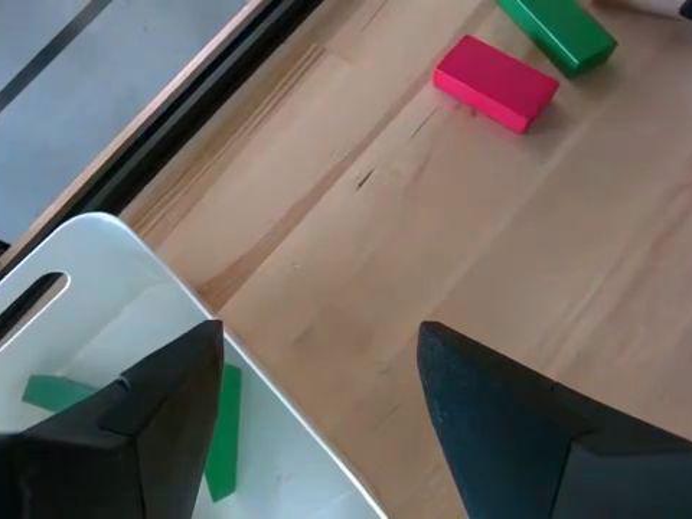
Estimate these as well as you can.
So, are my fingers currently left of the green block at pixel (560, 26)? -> yes
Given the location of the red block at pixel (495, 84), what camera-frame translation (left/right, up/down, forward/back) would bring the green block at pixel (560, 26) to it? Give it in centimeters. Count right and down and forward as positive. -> -3.8, +3.4, -0.3
